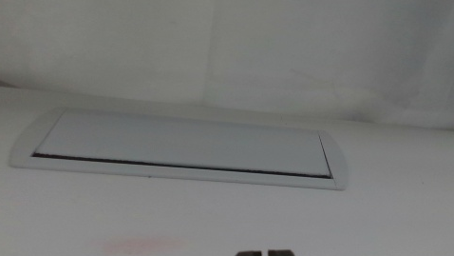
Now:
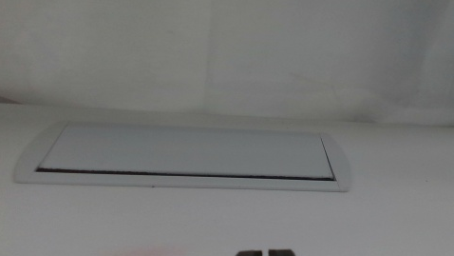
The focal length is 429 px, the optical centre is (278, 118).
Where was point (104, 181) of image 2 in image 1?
[100, 169]
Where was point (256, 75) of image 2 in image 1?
[258, 70]
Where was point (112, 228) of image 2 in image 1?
[107, 217]
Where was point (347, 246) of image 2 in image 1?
[342, 246]
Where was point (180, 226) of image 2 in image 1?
[176, 218]
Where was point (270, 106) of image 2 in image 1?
[270, 101]
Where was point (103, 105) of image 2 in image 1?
[101, 92]
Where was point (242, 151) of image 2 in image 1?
[240, 146]
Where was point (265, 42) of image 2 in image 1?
[268, 36]
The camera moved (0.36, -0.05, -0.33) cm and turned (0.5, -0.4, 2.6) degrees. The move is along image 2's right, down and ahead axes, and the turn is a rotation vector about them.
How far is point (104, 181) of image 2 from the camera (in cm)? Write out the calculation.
In image 1: (100, 169)
Lens distortion: small
Corrected for the turn = (100, 169) rotated by (-0.5, 0.4, -2.6) degrees = (106, 181)
Disparity in x = 106 − 104 = 2 px, too small to triangulate
Estimated depth ≈ 41.9 cm
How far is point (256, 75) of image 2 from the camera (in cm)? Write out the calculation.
In image 1: (258, 70)
Lens distortion: small
Corrected for the turn = (258, 70) rotated by (-0.5, 0.4, -2.6) degrees = (259, 75)
Disparity in x = 259 − 256 = 3 px, too small to triangulate
Estimated depth ≈ 54.4 cm
